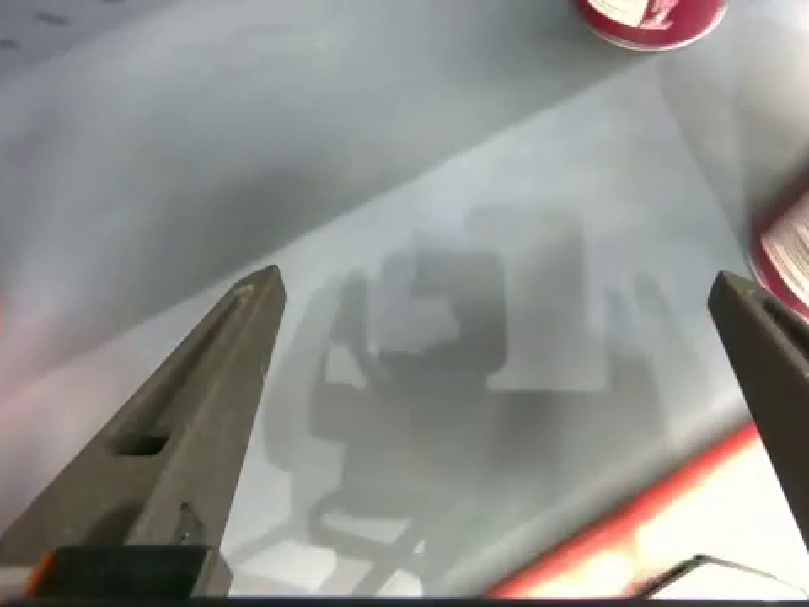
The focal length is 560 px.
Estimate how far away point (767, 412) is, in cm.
10.2
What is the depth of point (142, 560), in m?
0.06
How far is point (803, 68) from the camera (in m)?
0.23
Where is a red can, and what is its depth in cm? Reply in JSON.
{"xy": [656, 31], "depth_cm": 22.2}
